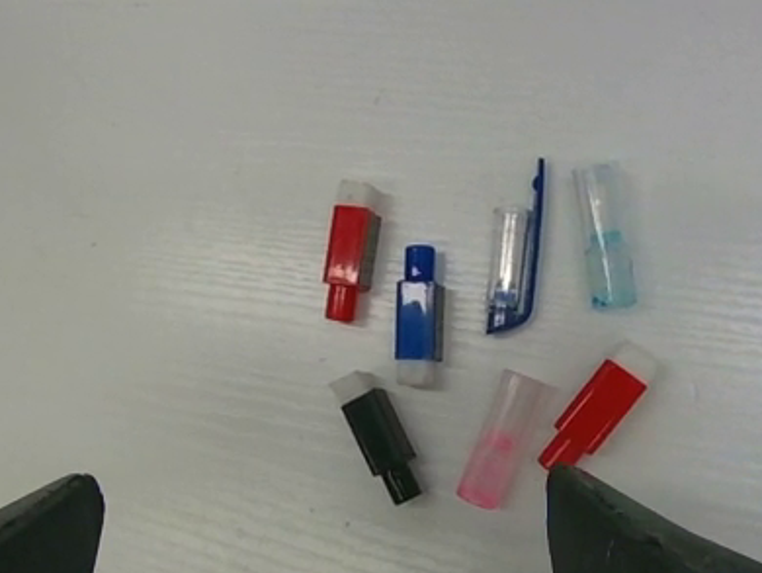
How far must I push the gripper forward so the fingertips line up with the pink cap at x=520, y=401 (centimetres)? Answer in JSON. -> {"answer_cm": 5.1}
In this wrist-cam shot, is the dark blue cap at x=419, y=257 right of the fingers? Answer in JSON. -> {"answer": true}
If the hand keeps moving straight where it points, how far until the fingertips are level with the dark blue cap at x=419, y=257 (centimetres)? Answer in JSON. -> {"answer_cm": 8.8}
